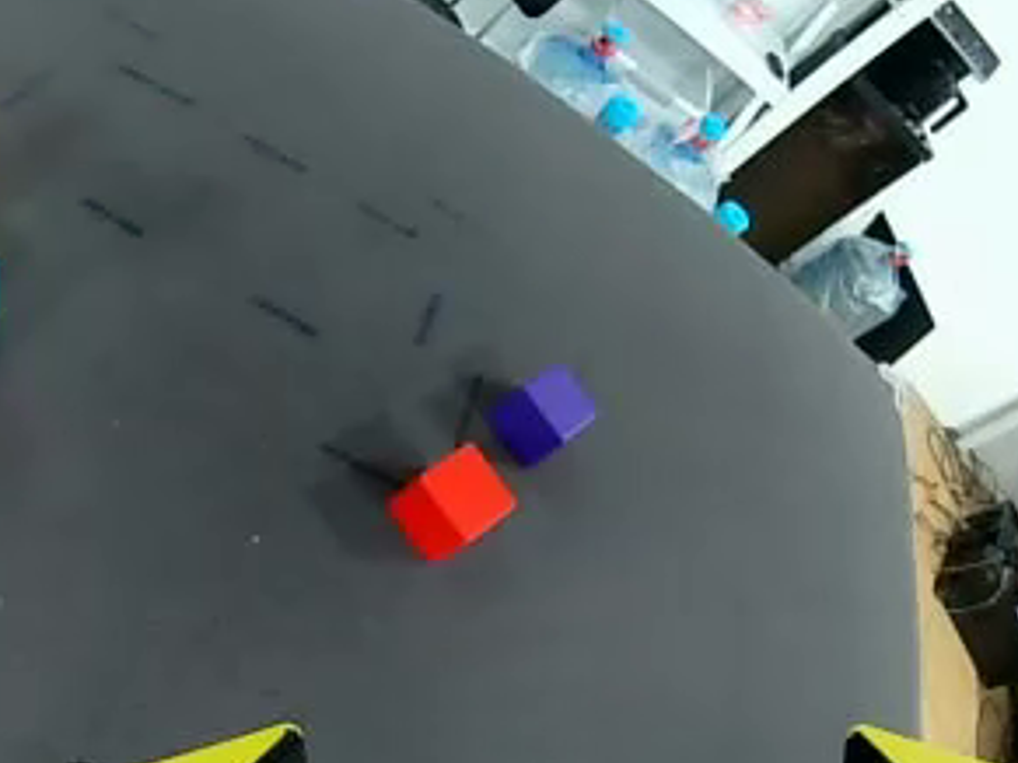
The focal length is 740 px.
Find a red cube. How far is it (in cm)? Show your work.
Pixel: (460, 495)
Endpoints: (408, 533), (498, 473)
Apparent span = √((498 − 408)² + (533 − 473)²) = 108 px
Actual span ≈ 4.1 cm
Depth = focal length × actual span / apparent span = 740 × 4.1 / 108 = 28.1 cm
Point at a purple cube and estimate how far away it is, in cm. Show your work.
Pixel: (536, 418)
Endpoints: (502, 442), (580, 390)
Apparent span = √((580 − 502)² + (442 − 390)²) = 94 px
Actual span ≈ 4.2 cm
Depth = focal length × actual span / apparent span = 740 × 4.2 / 94 = 33.1 cm
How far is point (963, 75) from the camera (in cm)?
154.1
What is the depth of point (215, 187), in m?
0.280
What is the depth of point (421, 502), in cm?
26.4
